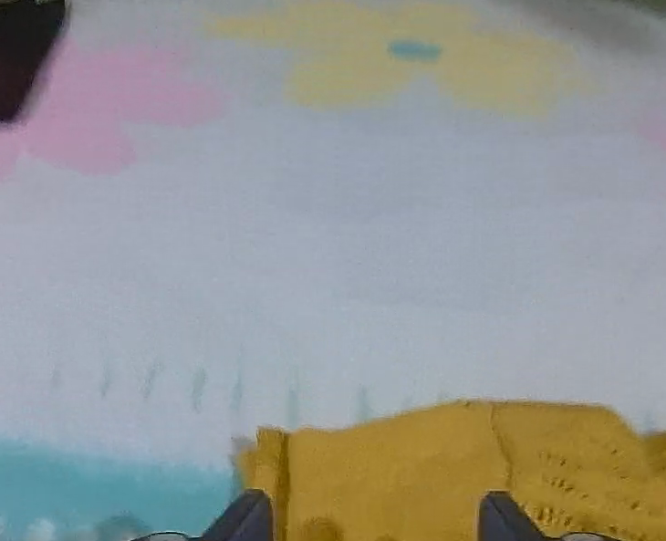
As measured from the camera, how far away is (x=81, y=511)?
215 mm

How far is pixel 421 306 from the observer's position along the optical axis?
1.055 feet

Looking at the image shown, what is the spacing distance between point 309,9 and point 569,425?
498 mm

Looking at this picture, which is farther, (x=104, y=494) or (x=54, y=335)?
(x=54, y=335)

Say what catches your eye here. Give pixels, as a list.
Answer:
- yellow knit [477,519]

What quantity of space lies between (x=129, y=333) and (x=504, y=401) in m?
0.159

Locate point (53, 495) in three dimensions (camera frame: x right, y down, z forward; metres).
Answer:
(-0.100, 0.076, 0.218)

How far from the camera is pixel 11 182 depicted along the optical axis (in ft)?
1.222

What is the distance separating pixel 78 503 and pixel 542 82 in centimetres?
49.2

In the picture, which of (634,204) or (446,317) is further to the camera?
(634,204)

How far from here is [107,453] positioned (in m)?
0.235

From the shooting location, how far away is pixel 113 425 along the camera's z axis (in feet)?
0.808

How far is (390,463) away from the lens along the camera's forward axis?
23.0 cm

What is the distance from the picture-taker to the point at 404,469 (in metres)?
0.227

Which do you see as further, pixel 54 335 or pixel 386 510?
pixel 54 335

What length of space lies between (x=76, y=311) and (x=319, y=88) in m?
0.268

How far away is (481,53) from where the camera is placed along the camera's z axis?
1.919ft

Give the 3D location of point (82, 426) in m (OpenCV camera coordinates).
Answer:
(-0.096, 0.057, 0.244)
